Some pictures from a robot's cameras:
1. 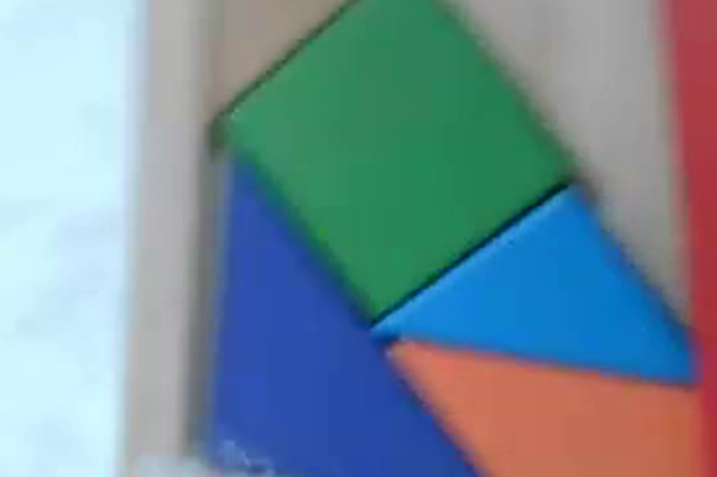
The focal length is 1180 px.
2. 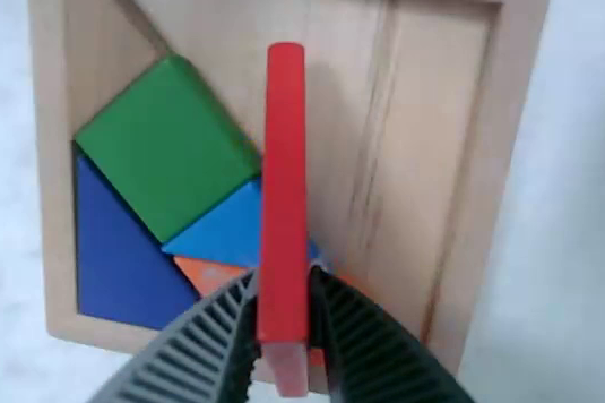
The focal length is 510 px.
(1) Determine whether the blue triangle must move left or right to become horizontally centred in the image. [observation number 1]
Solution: left
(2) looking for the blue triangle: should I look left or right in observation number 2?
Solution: left
